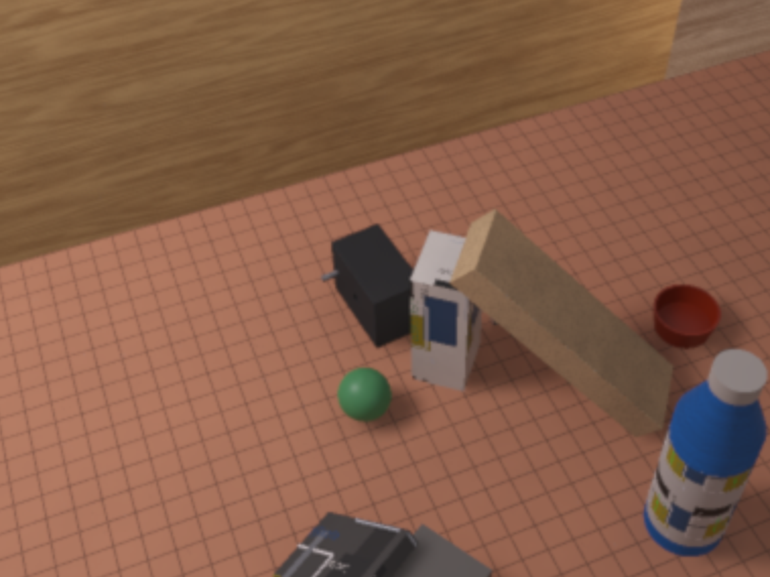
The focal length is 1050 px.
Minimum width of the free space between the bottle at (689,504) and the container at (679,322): 4.6 in
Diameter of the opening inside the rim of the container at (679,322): 1.9 in
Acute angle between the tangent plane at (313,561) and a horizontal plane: 37°
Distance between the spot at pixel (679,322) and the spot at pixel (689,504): 8.1 in
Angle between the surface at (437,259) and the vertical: 90°
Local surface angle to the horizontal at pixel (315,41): 90°
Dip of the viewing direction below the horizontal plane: 49°
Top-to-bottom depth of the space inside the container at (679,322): 0.7 in
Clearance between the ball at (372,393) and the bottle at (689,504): 7.6 in
